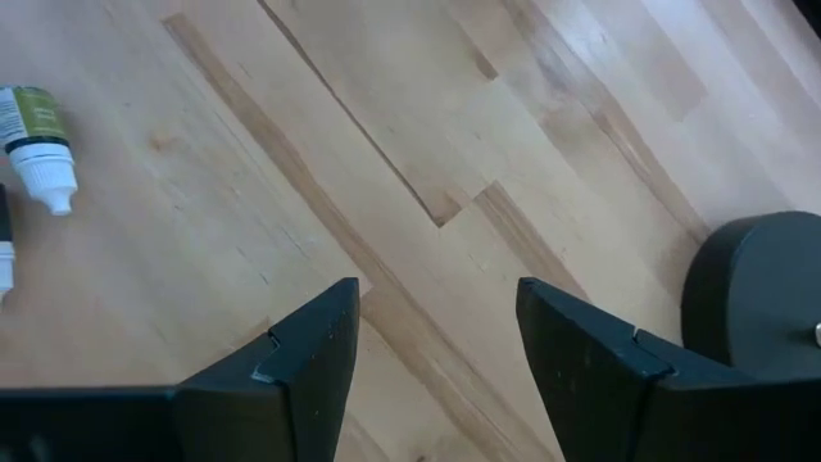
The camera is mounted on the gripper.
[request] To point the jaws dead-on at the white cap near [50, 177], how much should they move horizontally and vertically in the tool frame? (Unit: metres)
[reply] left by 0.142 metres; up by 0.020 metres
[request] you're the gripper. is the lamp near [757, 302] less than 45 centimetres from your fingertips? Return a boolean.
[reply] true
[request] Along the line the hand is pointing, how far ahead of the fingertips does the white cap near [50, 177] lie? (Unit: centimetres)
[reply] roughly 5.3 centimetres
